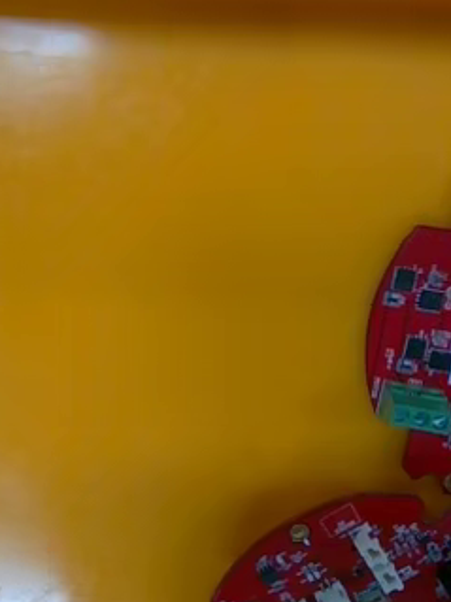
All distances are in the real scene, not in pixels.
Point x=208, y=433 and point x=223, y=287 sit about 42 mm from each other.
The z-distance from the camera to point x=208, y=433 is 210 mm.
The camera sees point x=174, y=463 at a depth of 211 mm.
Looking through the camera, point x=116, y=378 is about 203 mm away.
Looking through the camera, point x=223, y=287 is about 201 mm away.
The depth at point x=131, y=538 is 215 mm.
